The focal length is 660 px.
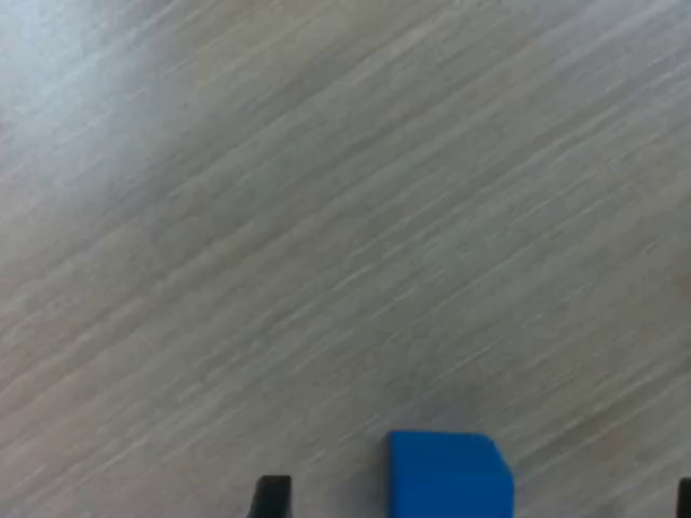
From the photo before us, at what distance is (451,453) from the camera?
0.155 meters

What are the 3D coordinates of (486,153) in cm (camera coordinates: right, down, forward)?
(3.5, -2.6, 16.3)

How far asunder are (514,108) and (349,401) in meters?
0.084

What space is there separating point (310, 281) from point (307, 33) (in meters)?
0.060

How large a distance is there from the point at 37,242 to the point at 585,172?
0.137 m

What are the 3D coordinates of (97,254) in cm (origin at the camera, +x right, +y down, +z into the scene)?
(-6.1, -0.2, 16.6)

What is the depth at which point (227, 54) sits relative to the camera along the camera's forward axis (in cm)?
16.1

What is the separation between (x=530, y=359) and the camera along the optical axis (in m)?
0.167

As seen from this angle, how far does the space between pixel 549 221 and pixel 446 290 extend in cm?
3.0

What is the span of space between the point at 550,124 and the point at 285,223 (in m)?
0.069

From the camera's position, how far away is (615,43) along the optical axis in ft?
0.527

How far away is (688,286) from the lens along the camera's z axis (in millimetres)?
166

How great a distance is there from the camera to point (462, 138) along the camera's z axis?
163 millimetres

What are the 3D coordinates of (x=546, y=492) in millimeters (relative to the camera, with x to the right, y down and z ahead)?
(52, 59, 170)

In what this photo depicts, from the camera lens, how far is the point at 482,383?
0.168 metres

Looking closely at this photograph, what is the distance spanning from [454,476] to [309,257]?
0.062 meters

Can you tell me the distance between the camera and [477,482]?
14.4 cm

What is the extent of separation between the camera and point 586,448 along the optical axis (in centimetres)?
16.9
